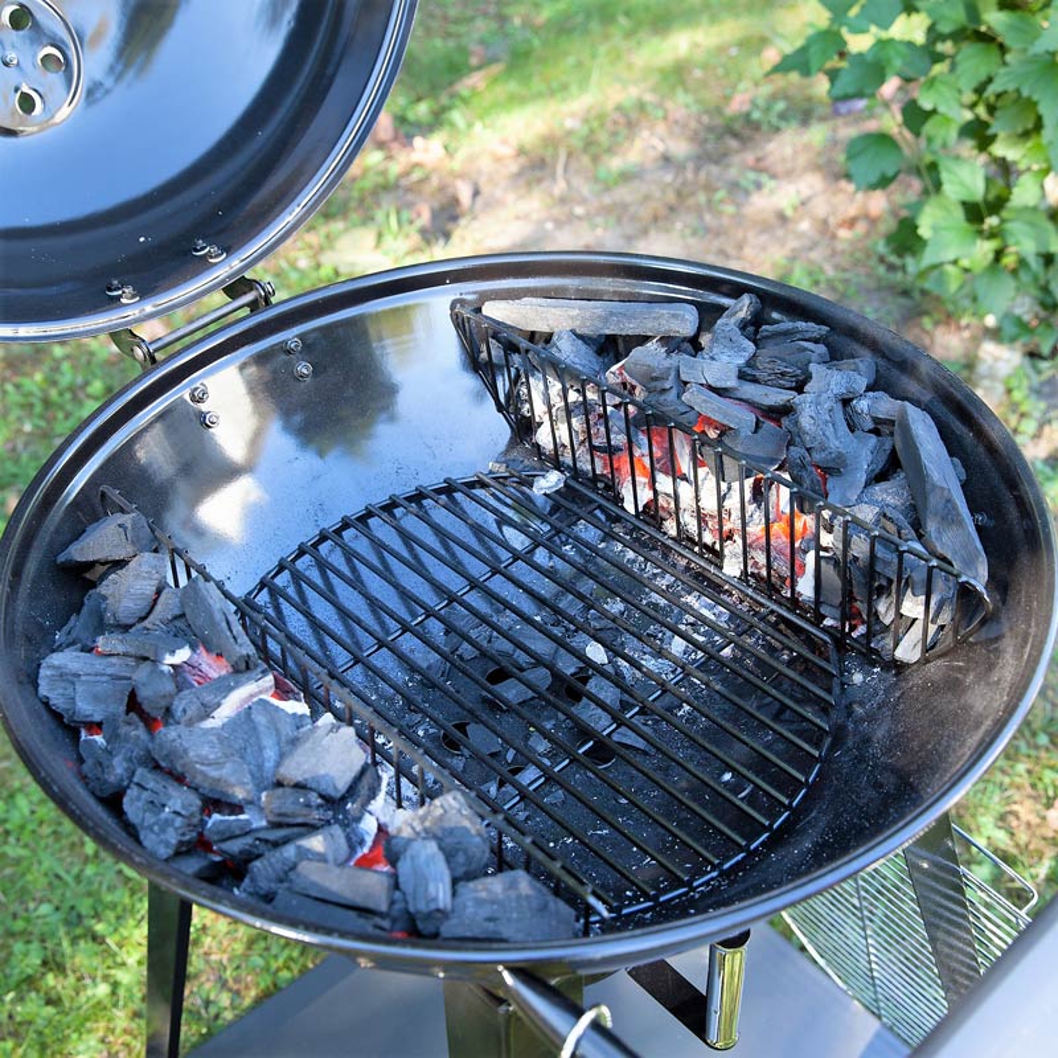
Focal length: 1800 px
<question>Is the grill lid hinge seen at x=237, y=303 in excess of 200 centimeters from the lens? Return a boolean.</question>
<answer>false</answer>
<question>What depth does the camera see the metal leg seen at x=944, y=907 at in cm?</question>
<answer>118.2</answer>
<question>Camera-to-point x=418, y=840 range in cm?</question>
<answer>95.5</answer>
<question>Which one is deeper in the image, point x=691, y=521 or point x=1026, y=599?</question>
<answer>point x=691, y=521</answer>
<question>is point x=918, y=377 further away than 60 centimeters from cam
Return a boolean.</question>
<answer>true</answer>
